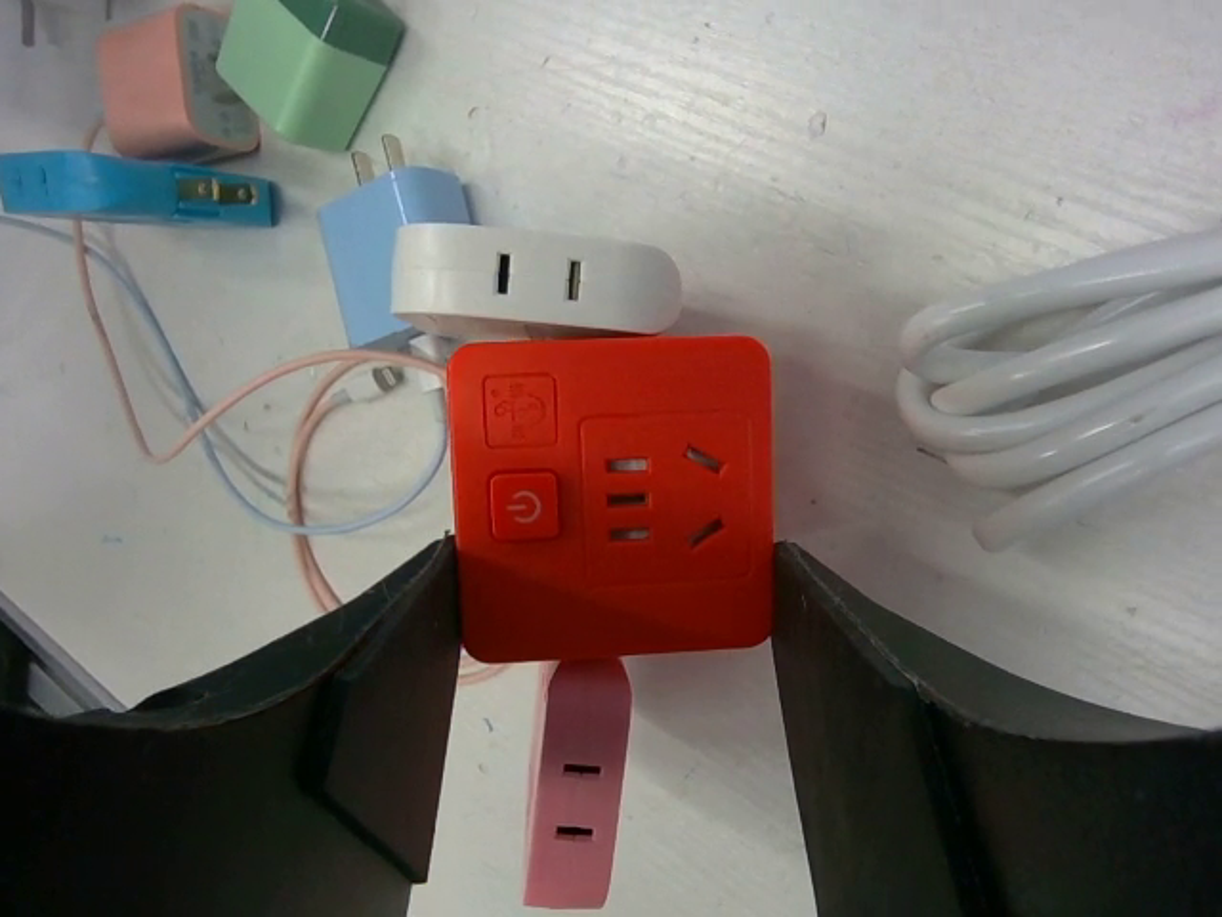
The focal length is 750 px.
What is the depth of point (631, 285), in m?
0.134
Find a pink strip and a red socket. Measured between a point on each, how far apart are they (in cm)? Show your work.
Pink strip: at (577, 784), depth ≈ 13.7 cm
Red socket: at (611, 497), depth ≈ 13.5 cm
Offset across the image ≈ 5.3 cm
Depth offset = 13.7 - 13.5 = 0.2 cm
Straight-line distance = sqrt(offset across the image^2 + depth offset^2) = sqrt(5.3^2 + 0.2^2) = 5.3 cm
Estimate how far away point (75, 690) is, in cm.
37.6
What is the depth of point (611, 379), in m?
0.134
